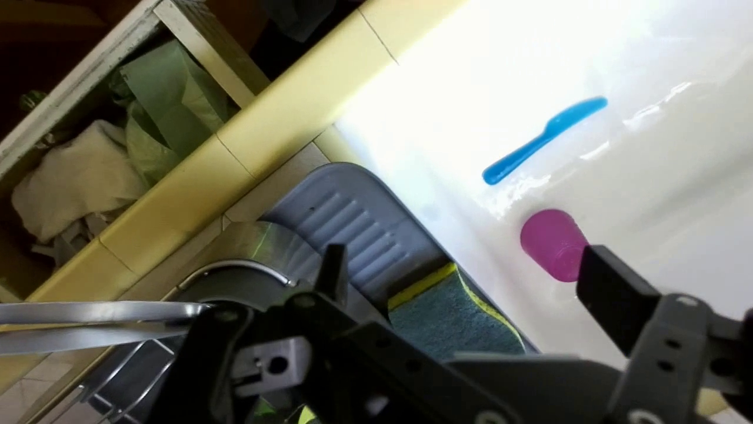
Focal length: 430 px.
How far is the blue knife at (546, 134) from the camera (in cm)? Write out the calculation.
True span: about 17.2 cm
Opposite edges: (483, 179), (601, 96)
Span in pixels = sqrt((601 - 483)^2 + (179 - 96)^2) = 144 px
Depth = focal length * true span / span in pixels = 430 * 17.2 / 144 = 51.4 cm
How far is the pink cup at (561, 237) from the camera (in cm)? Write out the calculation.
True span: about 7.0 cm
Opposite edges: (538, 264), (575, 223)
Span in pixels = sqrt((575 - 538)^2 + (264 - 223)^2) = 55 px
Depth = focal length * true span / span in pixels = 430 * 7.0 / 55 = 54.7 cm
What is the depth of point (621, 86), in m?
0.52
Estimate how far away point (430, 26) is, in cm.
33.5
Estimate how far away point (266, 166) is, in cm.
37.2
